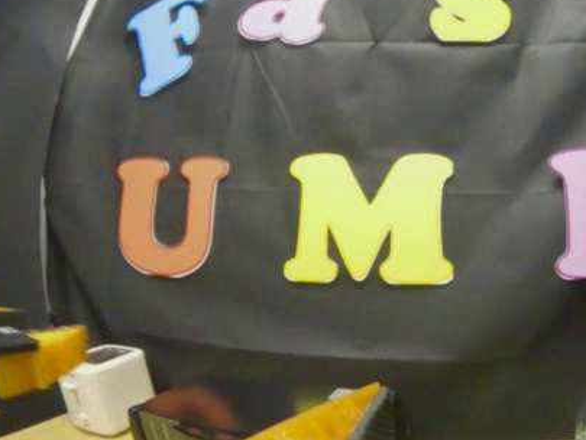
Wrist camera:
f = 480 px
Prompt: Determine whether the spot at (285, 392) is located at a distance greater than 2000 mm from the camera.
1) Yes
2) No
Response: 2) No

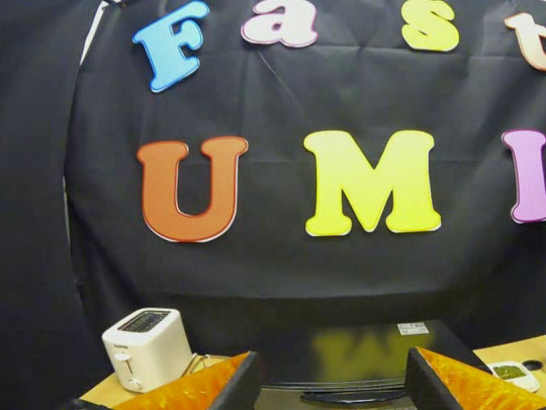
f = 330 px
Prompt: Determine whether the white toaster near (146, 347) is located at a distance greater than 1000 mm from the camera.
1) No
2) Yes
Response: 1) No

